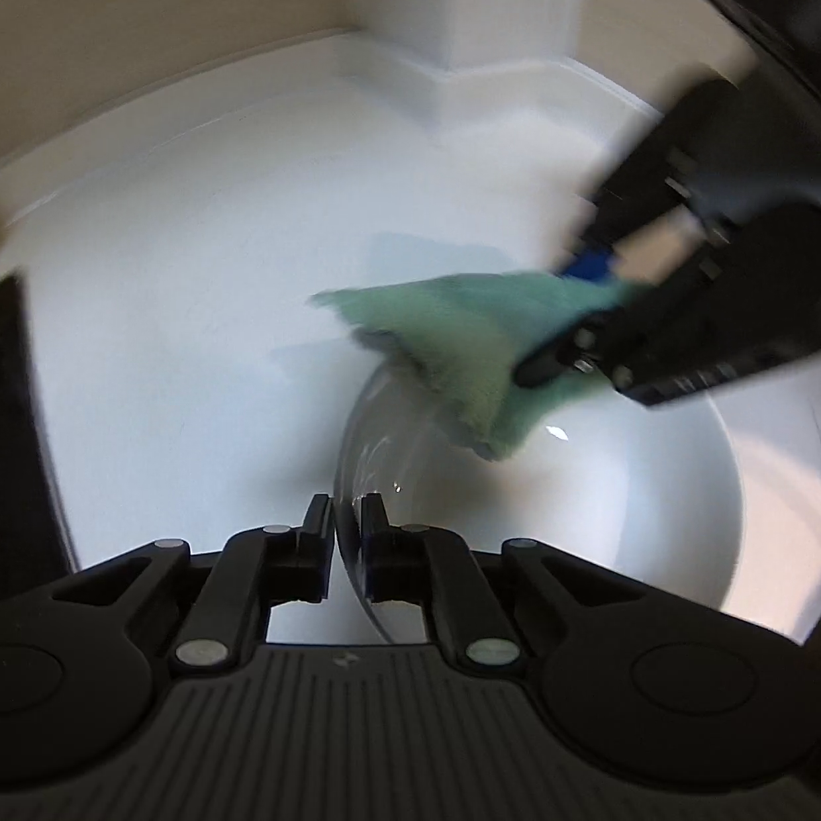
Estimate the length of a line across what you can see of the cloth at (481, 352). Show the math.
Physical size ≈ 8.0 cm
Edges: (478, 273), (485, 458)
Size in the image = √((485 - 478)² + (458 - 273)²) = 185 px
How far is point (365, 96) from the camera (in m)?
0.41
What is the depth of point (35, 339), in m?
0.29
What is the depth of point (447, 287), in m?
0.20
